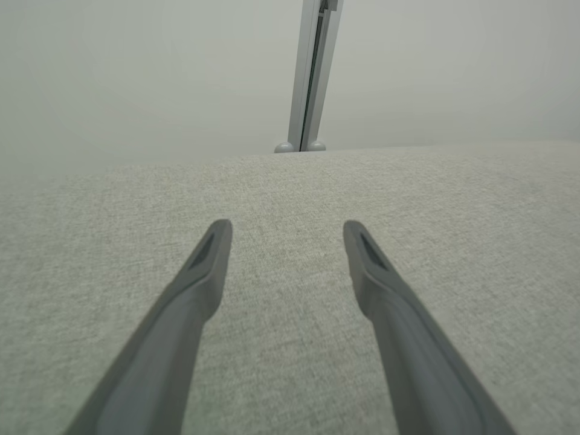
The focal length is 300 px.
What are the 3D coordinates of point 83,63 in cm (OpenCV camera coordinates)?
(-28.9, -21.5, 40.1)

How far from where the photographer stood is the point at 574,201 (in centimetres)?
22.6

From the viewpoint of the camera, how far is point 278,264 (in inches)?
5.68

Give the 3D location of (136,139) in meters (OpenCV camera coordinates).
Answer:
(-0.253, -0.130, 0.487)

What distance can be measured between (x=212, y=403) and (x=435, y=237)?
14.2cm

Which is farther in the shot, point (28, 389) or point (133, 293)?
point (133, 293)

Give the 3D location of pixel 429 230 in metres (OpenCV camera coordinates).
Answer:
(0.084, 0.008, 0.175)

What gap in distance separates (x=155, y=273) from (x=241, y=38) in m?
0.428

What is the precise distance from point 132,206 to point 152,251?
0.158 feet

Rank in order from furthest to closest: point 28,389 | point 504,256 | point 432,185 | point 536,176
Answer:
point 536,176 → point 432,185 → point 504,256 → point 28,389

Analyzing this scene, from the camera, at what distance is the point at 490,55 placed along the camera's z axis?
577 millimetres

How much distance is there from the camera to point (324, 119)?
0.570m

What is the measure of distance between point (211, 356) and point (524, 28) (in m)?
0.809

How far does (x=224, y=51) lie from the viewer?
444 millimetres

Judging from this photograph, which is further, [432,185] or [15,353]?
[432,185]

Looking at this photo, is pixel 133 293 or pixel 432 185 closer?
pixel 133 293

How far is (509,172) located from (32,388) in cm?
35.0

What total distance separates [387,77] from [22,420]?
0.627 m

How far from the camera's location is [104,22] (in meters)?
0.380

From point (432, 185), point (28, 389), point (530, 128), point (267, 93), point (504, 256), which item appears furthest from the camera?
point (530, 128)

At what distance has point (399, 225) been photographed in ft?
0.580

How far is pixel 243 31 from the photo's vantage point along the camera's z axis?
1.426ft

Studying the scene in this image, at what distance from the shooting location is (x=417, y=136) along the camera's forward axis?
0.655m
